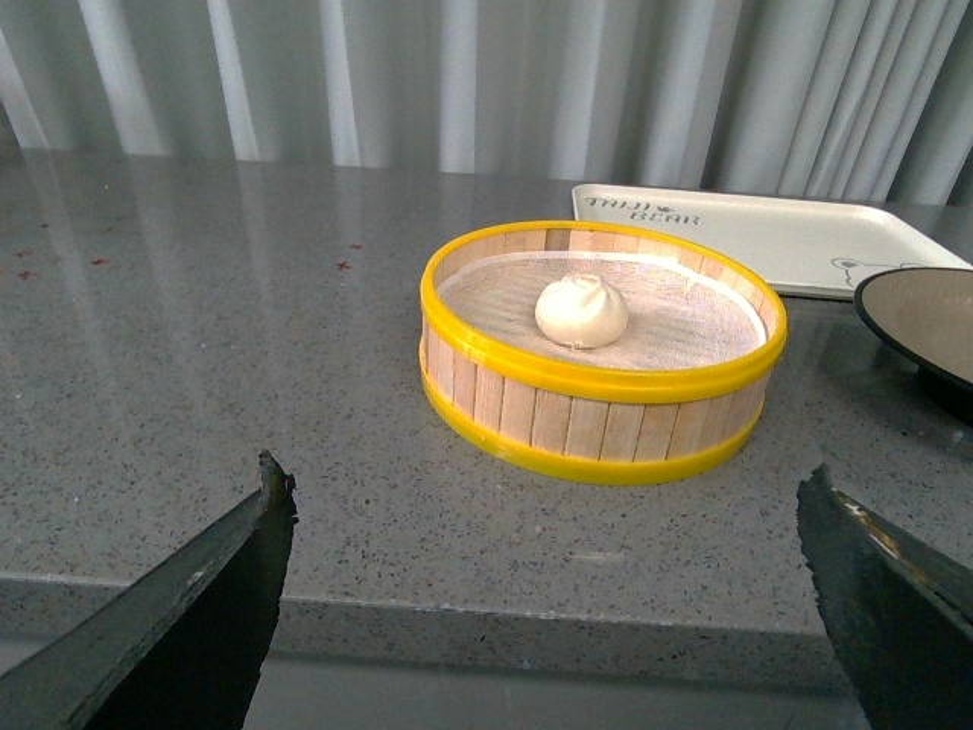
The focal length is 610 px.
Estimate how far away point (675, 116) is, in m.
0.762
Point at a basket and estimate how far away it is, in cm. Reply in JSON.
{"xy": [558, 418], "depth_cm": 29.7}
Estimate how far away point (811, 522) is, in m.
0.096
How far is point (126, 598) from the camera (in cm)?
7.0
